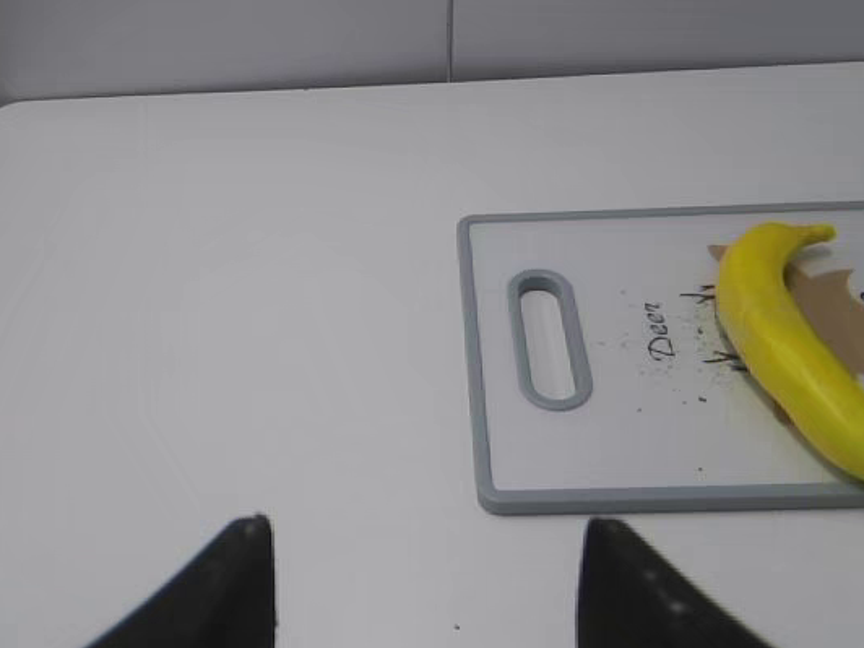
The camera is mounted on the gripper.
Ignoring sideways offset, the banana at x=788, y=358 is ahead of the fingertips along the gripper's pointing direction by 29 centimeters.
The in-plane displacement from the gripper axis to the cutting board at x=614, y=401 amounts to 11 centimeters to the right and 10 centimeters down.
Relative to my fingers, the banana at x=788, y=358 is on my right.
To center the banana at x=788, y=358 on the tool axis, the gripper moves 19 centimeters to the right and 7 centimeters down.
